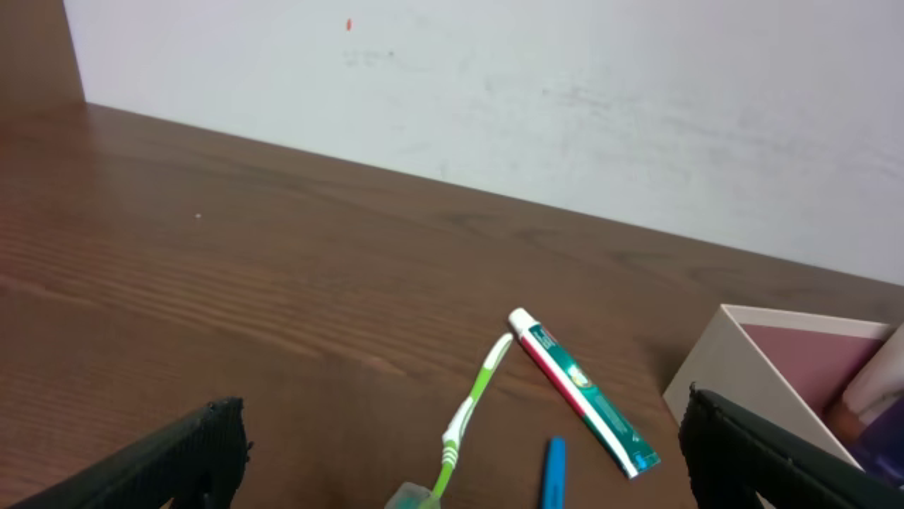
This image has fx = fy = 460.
If the gripper pushed the toothpaste tube sideways away from itself, which way would the toothpaste tube slide, right or left, from the camera's view?

Right

Suppose the toothpaste tube stays put and the gripper edges left from the camera's view. Does the gap between them shrink?

No

